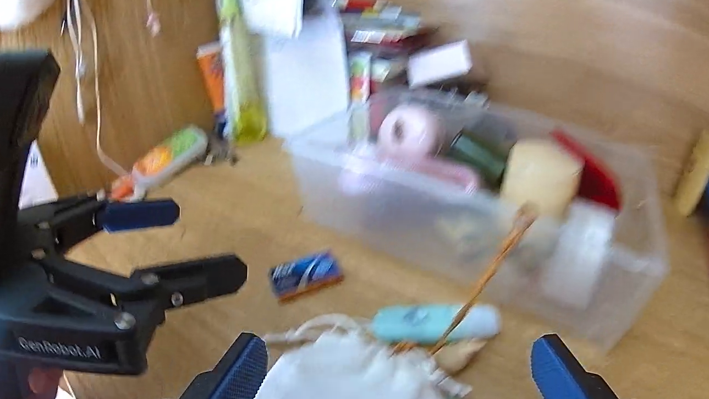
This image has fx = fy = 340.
Reading this photo right to left, which comes first, the teal mini bottle at (430, 321) or the blue packet at (307, 273)? Answer in JSON.
Answer:
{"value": "the teal mini bottle"}
Is the teal mini bottle at (430, 321) the wrong answer to 'which is more to the left in this image, the teal mini bottle at (430, 321) or the blue packet at (307, 273)?'
Answer in JSON.
Answer:
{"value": "yes"}
